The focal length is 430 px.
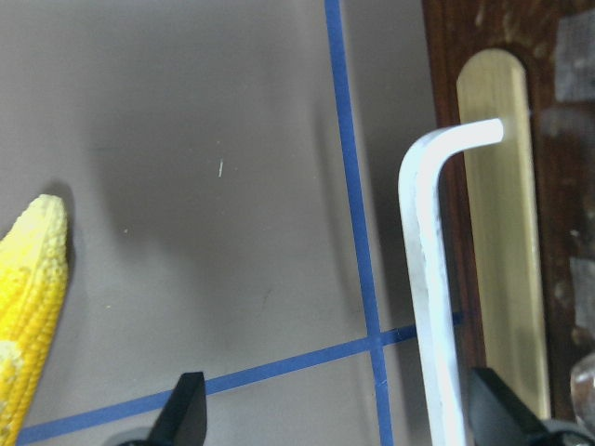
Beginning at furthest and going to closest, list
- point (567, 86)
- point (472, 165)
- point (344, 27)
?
point (344, 27) > point (472, 165) > point (567, 86)

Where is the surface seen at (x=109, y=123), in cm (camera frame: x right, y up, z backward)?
(-10.6, 5.7, -24.0)

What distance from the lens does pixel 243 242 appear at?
0.879 ft

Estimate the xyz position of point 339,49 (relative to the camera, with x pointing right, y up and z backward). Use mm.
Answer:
(25, 110, -271)

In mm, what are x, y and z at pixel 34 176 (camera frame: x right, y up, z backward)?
(-143, 26, -232)

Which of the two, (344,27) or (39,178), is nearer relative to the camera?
(39,178)

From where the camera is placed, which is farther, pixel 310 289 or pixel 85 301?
pixel 310 289

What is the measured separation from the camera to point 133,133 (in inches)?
9.59

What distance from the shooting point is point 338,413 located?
0.302m

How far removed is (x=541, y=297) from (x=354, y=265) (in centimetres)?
15.1

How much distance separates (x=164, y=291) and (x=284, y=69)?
0.501 ft

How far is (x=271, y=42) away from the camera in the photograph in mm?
259

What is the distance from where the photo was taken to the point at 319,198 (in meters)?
0.279

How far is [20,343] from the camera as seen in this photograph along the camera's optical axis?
0.204 metres

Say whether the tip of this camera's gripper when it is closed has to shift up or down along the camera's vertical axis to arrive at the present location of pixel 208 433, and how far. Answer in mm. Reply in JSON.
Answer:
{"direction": "down", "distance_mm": 77}

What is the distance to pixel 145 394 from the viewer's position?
263 millimetres

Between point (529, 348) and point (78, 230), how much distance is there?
0.228 m

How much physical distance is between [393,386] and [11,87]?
301 millimetres

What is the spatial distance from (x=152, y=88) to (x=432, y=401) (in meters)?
0.211

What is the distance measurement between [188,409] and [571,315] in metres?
0.123

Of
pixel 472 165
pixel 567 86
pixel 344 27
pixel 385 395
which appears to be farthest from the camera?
pixel 385 395

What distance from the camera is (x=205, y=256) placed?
0.263 meters

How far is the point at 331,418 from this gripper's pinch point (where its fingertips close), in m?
0.161

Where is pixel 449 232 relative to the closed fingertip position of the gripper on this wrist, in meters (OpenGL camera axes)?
(0.052, 0.054, -0.027)

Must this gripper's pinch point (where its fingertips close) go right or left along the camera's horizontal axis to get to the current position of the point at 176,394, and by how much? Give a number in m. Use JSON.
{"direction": "left", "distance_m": 0.049}

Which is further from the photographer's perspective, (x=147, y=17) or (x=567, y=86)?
(x=147, y=17)

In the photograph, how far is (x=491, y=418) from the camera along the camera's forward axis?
0.417 ft
